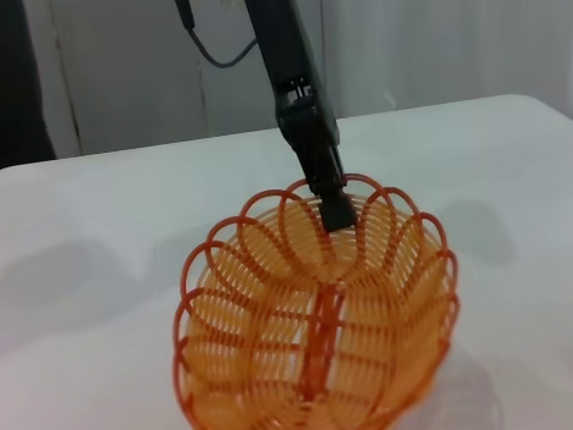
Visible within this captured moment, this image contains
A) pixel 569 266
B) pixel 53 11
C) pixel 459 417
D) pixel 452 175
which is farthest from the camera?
pixel 53 11

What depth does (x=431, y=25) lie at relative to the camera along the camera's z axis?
3.807 feet

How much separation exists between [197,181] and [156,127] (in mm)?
1208

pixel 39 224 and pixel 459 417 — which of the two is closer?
pixel 459 417

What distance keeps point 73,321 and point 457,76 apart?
77.0 cm

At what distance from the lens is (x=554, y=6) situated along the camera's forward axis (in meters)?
0.833

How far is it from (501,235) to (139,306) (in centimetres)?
29.2

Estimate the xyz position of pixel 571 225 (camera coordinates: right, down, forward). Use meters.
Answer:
(0.238, 0.009, 0.611)

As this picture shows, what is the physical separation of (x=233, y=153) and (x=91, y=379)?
0.331 metres

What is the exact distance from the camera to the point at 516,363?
0.470 m

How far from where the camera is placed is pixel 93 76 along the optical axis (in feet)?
5.781

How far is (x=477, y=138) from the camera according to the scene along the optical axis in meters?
0.765

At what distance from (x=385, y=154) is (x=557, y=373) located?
12.91 inches

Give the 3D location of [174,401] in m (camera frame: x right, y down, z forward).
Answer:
(-0.067, 0.111, 0.452)

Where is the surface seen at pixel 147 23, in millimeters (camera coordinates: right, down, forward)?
(-319, -440, 1710)

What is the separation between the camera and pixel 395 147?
2.468ft

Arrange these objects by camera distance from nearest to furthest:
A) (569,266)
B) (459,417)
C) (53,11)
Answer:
(459,417) < (569,266) < (53,11)

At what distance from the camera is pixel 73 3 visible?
1659 mm

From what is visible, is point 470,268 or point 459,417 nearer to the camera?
point 459,417

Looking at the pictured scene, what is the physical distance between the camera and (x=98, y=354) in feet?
1.611

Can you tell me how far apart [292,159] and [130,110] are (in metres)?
1.181

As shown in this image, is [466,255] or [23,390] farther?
[466,255]

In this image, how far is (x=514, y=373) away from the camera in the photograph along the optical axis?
462mm
